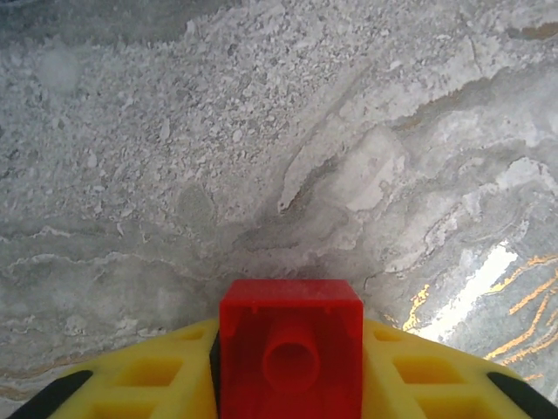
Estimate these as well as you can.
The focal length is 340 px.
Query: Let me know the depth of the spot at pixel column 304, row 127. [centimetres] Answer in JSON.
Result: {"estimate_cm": 9.7}
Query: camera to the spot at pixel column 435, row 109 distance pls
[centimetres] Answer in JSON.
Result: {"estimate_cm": 9.6}
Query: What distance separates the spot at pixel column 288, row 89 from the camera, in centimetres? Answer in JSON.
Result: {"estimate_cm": 9.6}
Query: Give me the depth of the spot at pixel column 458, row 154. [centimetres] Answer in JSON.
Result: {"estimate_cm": 9.6}
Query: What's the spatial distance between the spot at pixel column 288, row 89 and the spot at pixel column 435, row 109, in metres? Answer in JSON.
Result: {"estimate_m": 0.042}
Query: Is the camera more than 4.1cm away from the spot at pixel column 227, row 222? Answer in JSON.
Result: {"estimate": true}
